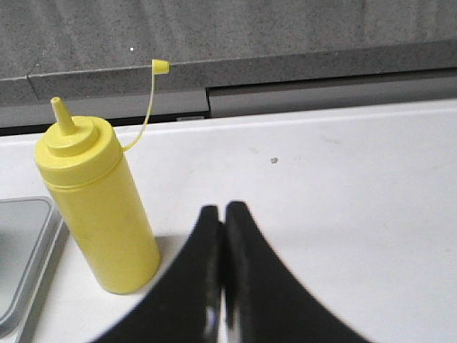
1. How far past the fingertips, in the pointing direction, is the bottle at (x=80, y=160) (millimeters)?
185 mm.
2. In which lateral direction, left or right, does the bottle sit relative to the gripper?
Left.
